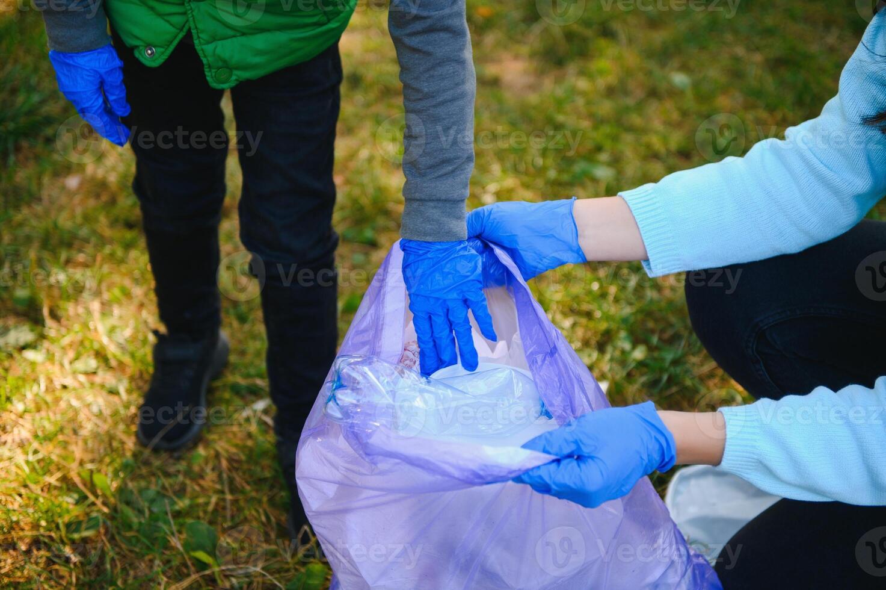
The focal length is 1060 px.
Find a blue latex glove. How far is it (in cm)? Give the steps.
Pixel: (602, 455)
Edges: (517, 481), (670, 432)
Size in pixels = √((670 - 517)² + (481 - 432)²) = 161 px
Physical size ≈ 15.8 cm
Depth = focal length × physical size / size in pixels = 1060 × 15.8 / 161 = 104.0 cm
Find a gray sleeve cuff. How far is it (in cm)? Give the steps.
Pixel: (434, 221)
Edges: (402, 220), (464, 221)
Size in pixels = √((464 - 402)² + (221 - 220)²) = 62 px
Physical size ≈ 6.8 cm
Depth = focal length × physical size / size in pixels = 1060 × 6.8 / 62 = 116.3 cm
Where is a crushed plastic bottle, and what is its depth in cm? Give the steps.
Pixel: (433, 398)
Edges: (331, 393), (543, 406)
Size in pixels = √((543 - 331)² + (406 - 393)²) = 212 px
Physical size ≈ 22.3 cm
Depth = focal length × physical size / size in pixels = 1060 × 22.3 / 212 = 111.5 cm
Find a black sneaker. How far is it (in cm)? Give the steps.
Pixel: (180, 389)
Edges: (156, 449), (219, 331)
Size in pixels = √((219 - 156)² + (449 - 331)²) = 134 px
Physical size ≈ 19.6 cm
Depth = focal length × physical size / size in pixels = 1060 × 19.6 / 134 = 155.0 cm
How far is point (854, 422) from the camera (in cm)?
108.8
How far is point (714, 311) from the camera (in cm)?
136.7
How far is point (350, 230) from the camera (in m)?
1.96
